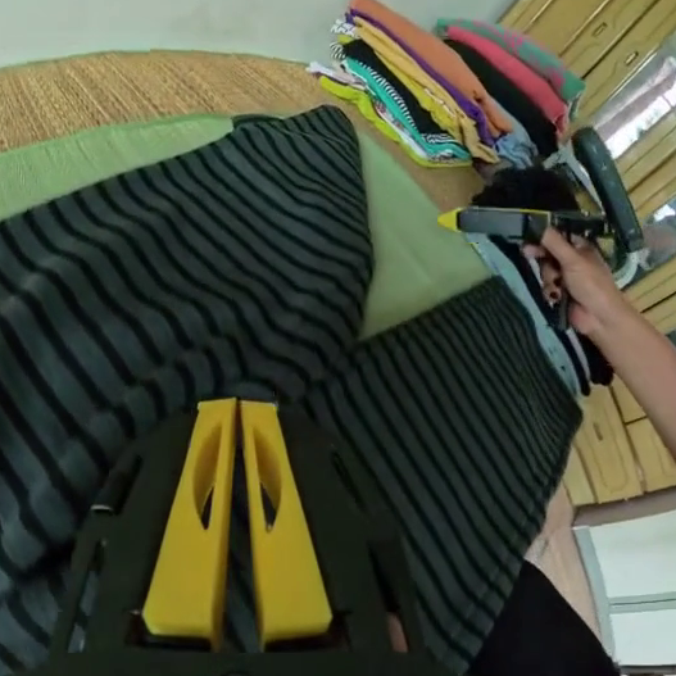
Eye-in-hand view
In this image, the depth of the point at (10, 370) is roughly 6.6 in.
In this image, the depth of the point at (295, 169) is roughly 17.9 in.
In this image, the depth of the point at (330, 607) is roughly 2.2 in.
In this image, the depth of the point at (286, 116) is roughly 23.7 in.
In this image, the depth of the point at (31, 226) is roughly 9.5 in.
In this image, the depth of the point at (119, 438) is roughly 7.2 in.
